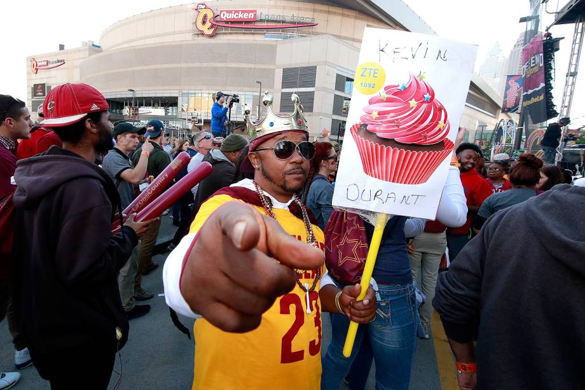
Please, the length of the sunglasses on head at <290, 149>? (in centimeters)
18.1 cm.
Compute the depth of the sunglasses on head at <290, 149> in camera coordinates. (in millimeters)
1024 mm.
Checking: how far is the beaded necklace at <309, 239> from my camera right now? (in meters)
1.010 m.
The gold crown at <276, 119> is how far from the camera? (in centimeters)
105.9 cm.
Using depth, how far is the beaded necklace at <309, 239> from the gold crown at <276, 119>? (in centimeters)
38.2 cm.
